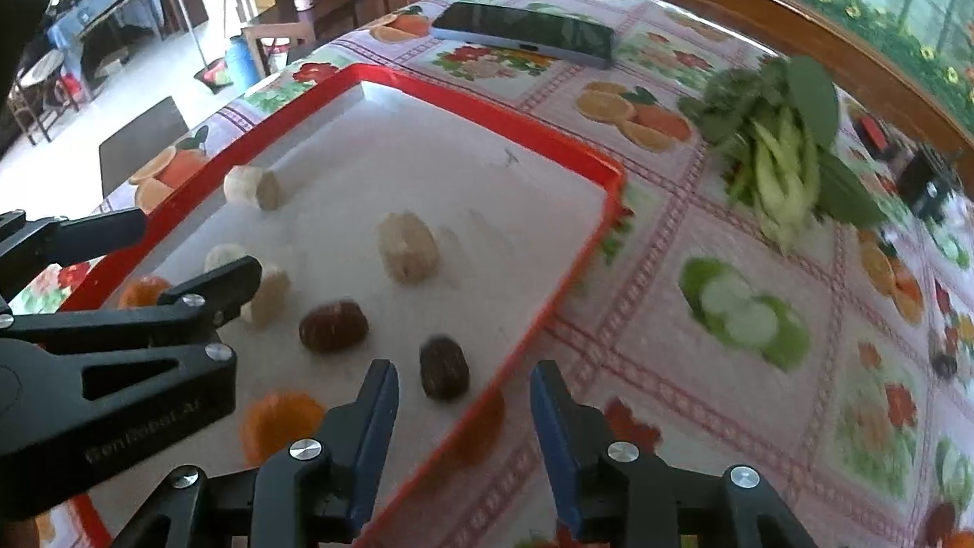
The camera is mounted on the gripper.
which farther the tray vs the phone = phone
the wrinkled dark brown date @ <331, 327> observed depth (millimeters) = 164
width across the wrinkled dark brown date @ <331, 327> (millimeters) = 20
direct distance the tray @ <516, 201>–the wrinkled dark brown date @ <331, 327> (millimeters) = 115
